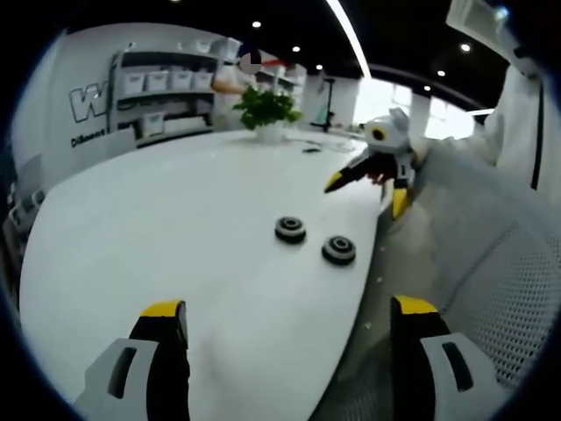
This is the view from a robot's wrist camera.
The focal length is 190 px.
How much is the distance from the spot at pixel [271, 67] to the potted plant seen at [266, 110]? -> 116.7 inches.
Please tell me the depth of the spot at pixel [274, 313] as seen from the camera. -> 6.2 inches.
